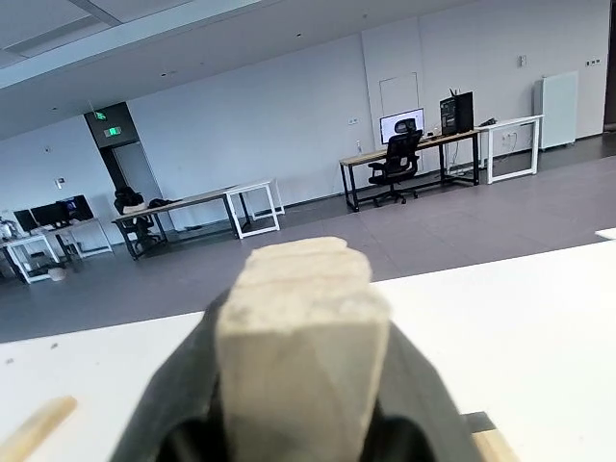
Of point (599, 356) and point (360, 262), the one farther from the camera is point (599, 356).
The z-distance from the camera to point (144, 327) is 475 mm.
Seen from the camera, of point (521, 425) and point (509, 351) the further one is point (509, 351).
Taking depth into account, point (599, 356) and point (108, 365) are 558 mm apart.
Between point (41, 410) and point (108, 365), the one that comes first in depth is point (41, 410).
Point (360, 262) and point (144, 327) sit about 495 mm from each other.
The straight-line distance between point (509, 351) and point (521, 425) is 76 mm.
